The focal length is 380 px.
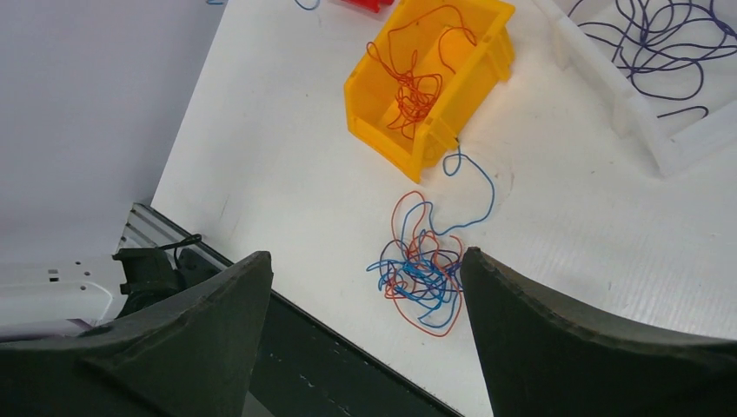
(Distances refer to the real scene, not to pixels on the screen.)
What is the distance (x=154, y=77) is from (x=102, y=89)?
0.087 meters

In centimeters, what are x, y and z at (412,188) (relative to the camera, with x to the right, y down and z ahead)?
(5.0, -2.8, 43.2)

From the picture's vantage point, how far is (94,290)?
0.430 meters

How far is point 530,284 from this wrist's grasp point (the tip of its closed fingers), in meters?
0.065

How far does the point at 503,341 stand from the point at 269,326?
45.1 centimetres

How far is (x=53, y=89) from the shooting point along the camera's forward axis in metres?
0.587

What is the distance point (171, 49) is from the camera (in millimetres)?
686

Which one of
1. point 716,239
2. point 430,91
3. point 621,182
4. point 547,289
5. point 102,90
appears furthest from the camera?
point 102,90

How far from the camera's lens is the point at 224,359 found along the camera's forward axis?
10.0 cm

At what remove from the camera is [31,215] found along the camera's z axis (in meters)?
0.626

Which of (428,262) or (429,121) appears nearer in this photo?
(429,121)

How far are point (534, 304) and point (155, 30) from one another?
31.01 inches

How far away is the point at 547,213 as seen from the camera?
355 millimetres

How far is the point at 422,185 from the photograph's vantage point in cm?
42.6

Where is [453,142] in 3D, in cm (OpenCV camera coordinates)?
(8.9, -7.3, 39.6)

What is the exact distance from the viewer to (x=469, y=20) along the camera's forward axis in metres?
0.371

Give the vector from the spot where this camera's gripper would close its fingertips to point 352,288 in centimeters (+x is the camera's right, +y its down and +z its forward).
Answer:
(-1.9, 7.4, 30.0)

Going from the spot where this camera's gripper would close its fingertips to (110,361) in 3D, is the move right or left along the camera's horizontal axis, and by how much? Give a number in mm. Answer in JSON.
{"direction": "left", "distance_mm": 38}

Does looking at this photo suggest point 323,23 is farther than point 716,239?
Yes

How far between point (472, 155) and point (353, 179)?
15.1cm

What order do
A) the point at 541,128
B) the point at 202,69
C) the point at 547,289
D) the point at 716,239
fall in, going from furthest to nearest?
the point at 202,69
the point at 541,128
the point at 716,239
the point at 547,289

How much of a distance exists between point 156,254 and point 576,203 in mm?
515

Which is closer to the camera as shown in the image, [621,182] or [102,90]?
[621,182]

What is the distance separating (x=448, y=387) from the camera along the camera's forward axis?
0.373m

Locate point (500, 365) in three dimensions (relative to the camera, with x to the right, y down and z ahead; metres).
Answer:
(0.037, 0.044, 0.106)

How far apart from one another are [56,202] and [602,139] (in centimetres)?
81.9

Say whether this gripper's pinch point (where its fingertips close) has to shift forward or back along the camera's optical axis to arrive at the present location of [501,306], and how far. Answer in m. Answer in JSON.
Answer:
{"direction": "back", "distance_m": 0.045}
